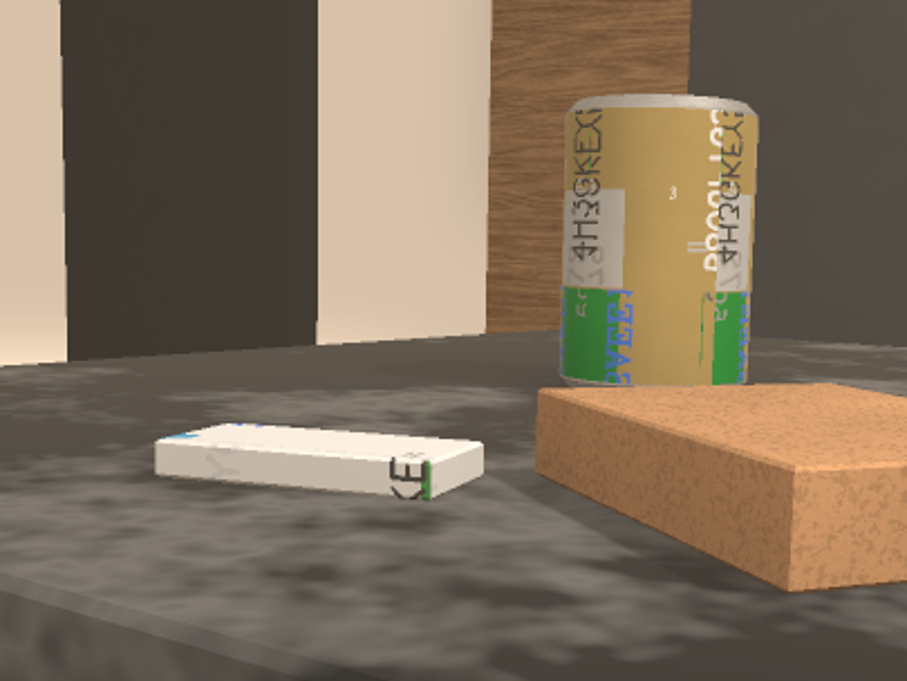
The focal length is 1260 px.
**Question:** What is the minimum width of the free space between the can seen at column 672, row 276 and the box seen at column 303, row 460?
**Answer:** 17.6cm.

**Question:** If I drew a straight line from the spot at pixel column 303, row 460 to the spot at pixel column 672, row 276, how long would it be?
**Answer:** 21.6cm.

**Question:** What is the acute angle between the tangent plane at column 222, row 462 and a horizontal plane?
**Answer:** 90°.

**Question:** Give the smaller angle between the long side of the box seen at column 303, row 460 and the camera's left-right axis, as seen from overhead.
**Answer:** 22°.

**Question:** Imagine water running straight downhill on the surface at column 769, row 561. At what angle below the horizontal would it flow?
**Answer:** 90°.

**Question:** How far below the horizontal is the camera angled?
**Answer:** 4°.

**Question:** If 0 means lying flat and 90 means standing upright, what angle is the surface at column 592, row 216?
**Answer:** 90°.

